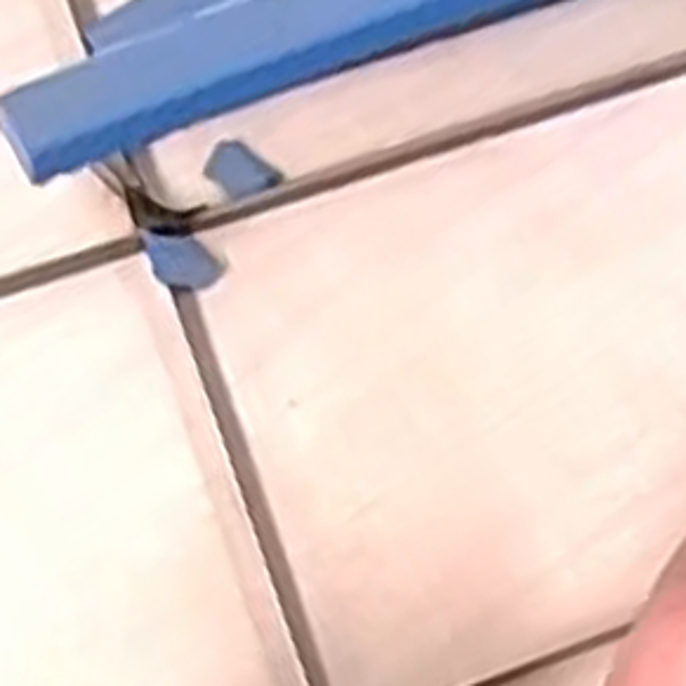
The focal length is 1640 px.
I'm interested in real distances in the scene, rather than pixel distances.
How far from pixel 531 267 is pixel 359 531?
52 millimetres

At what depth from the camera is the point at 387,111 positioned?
285 millimetres

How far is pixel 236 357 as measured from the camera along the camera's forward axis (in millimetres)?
268

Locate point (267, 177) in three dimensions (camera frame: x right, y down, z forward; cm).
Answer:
(-1.2, -2.8, 27.5)

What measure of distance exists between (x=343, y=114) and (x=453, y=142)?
0.02m

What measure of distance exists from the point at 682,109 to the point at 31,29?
0.11m

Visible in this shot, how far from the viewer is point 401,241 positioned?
0.27 m

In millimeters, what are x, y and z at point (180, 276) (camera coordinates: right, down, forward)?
(-26, -11, 268)

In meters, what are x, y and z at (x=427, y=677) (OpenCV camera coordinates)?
(0.013, 0.051, 0.250)

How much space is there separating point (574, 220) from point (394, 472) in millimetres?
52

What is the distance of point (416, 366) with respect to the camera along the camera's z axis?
264 mm

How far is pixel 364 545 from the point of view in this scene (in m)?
0.26

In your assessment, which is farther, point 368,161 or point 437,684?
point 368,161

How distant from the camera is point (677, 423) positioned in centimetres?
26.1

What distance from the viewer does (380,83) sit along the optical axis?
28.8 centimetres

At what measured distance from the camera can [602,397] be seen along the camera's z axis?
261 mm

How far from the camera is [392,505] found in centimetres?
25.8

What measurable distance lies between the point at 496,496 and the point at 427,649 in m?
0.03

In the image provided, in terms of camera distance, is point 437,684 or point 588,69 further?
point 588,69
